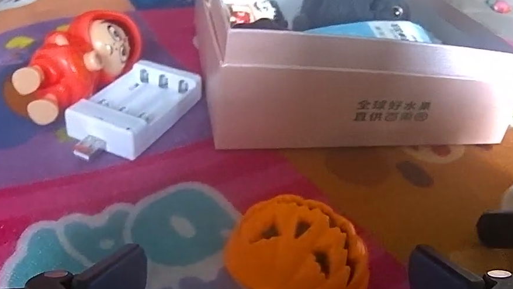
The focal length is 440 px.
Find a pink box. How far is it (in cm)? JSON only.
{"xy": [355, 95], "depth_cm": 23.2}
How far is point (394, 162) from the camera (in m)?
0.250
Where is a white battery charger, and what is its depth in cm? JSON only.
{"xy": [133, 111], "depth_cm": 23.4}
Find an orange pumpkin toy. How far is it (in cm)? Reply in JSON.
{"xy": [300, 253], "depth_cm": 15.2}
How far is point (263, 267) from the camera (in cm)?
15.4
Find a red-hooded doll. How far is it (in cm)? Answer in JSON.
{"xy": [81, 57], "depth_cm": 22.9}
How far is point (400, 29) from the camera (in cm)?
29.4
